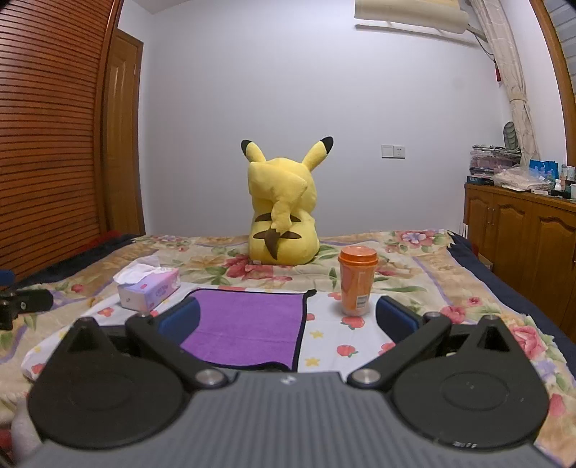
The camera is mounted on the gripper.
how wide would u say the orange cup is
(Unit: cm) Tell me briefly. The orange cup: about 6.6 cm.
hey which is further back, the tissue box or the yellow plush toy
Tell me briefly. The more distant is the yellow plush toy.
